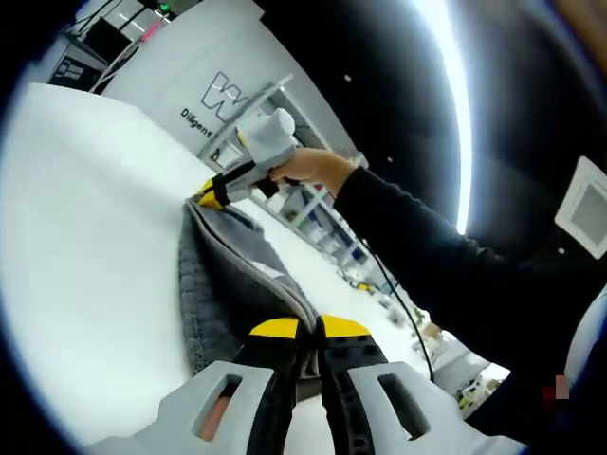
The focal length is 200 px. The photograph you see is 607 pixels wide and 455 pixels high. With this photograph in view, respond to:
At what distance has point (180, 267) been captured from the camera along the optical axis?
149mm

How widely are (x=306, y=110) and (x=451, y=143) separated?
2.223m

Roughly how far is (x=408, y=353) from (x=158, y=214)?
0.771 m

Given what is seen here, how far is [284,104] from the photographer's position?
2.166 m

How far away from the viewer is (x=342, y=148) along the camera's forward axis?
354.4 centimetres

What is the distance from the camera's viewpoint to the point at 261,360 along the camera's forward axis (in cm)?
6.5

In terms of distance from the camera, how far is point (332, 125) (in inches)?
125.17

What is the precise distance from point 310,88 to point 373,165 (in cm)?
208.6

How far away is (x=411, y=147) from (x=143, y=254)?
134.51 inches

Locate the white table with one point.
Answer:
(85, 237)

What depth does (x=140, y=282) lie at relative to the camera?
9.9 cm

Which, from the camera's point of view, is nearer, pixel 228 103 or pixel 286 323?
pixel 286 323

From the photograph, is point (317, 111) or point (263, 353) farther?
point (317, 111)

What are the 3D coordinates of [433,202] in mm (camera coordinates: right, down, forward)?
(2549, -500, 3445)

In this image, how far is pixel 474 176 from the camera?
2096 mm

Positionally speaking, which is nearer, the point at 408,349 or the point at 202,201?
the point at 202,201

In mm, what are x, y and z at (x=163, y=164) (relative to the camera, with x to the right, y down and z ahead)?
(-313, -137, 343)

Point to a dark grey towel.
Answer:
[228,275]

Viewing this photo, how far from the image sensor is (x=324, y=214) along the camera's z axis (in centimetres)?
402.7
